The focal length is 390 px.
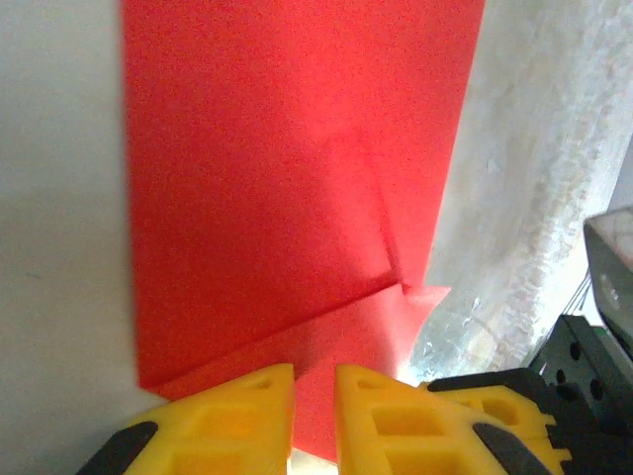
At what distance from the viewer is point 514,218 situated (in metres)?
0.198

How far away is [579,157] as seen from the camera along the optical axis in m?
0.271

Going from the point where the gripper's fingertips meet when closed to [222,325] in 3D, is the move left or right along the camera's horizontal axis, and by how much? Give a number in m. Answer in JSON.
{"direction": "left", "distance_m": 0.018}

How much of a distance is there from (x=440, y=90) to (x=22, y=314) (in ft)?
0.353

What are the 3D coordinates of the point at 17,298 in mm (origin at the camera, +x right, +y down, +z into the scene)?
(-37, 7, 49)

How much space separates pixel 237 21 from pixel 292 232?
1.56 inches

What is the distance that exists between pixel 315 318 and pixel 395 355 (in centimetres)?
5.5

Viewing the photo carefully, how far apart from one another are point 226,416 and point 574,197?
12.89 inches

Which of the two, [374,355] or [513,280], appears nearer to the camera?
[374,355]

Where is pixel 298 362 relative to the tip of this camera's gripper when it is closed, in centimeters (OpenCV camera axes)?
(-0.4, -0.4, 0.3)

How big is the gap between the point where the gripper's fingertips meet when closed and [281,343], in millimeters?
13

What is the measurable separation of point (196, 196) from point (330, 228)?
3.6 centimetres

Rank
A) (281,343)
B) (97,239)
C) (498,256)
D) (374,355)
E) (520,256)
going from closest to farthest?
(97,239) < (281,343) < (374,355) < (498,256) < (520,256)

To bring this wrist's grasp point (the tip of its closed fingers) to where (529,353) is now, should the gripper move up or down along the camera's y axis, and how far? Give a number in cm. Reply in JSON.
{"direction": "down", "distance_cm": 7.3}

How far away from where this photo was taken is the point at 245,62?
6.3cm

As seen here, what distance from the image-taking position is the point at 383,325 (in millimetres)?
124

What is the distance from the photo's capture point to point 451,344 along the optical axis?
0.599 feet

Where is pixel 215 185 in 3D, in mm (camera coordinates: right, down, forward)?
(-16, -9, 65)

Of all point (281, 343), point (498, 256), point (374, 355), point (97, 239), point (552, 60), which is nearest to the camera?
point (97, 239)

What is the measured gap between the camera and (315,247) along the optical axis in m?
0.089

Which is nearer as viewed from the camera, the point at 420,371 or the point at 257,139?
the point at 257,139

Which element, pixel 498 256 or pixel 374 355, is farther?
pixel 498 256

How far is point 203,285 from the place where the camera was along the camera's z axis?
69 millimetres

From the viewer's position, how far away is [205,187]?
64mm

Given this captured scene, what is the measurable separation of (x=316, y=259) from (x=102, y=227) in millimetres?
48

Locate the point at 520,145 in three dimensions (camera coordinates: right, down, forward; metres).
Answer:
(0.094, -0.042, 0.172)

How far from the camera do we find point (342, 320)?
0.345ft
